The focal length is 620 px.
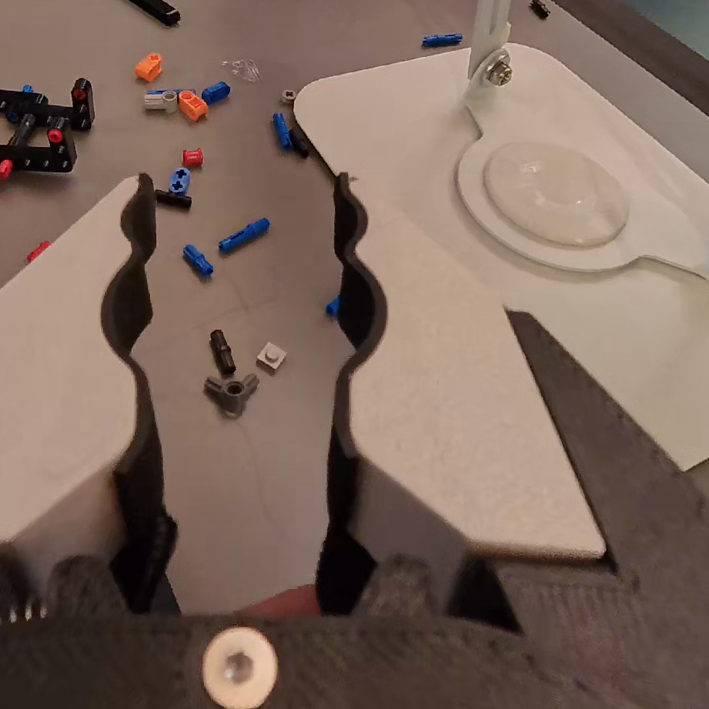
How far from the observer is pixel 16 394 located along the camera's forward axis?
0.074m

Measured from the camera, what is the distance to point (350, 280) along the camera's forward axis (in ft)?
0.352

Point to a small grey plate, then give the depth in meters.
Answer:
[272,359], 0.220 meters

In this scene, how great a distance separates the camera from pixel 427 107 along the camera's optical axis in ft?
1.023

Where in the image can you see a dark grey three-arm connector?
[232,392]

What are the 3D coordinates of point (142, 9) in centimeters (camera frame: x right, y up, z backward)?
(-12.2, 20.0, -31.3)

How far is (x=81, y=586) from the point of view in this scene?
0.059 m

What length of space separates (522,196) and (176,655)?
26.0 centimetres

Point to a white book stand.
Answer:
(580, 221)

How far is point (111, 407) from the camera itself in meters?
0.075

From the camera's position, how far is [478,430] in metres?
0.081

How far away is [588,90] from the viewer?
0.345m

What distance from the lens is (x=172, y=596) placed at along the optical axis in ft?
0.582

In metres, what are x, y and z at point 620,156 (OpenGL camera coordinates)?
(0.127, 0.101, -0.318)
